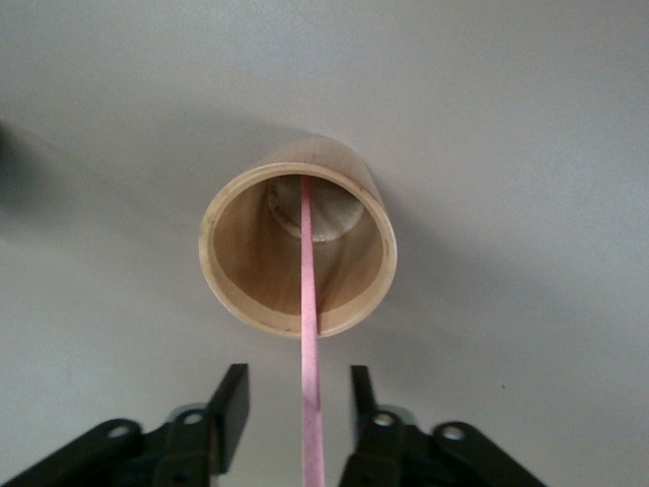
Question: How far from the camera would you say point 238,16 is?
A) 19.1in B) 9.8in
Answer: B)

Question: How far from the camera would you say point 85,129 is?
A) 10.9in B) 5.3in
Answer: A)

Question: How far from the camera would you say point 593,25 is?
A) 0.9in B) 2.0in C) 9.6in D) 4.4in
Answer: C)

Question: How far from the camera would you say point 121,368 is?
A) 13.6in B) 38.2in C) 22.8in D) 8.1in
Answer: A)

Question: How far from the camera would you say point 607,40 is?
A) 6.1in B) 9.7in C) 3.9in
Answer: B)

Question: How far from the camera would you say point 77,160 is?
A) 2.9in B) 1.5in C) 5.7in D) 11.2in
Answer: D)

